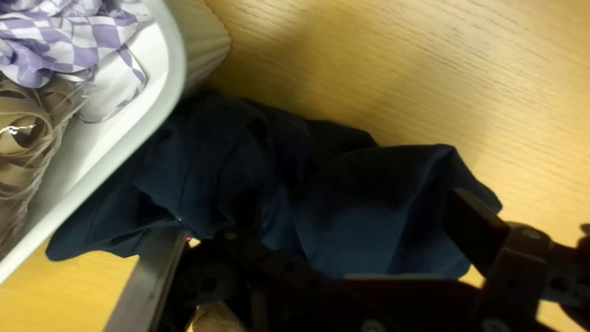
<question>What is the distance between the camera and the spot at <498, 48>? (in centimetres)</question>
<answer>25.6</answer>
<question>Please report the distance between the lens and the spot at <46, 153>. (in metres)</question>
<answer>0.240</answer>
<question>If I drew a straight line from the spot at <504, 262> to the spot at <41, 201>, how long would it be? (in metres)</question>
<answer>0.342</answer>
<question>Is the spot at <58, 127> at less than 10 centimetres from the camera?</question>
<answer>No.</answer>
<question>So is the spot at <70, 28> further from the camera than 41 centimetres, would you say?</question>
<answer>No.</answer>
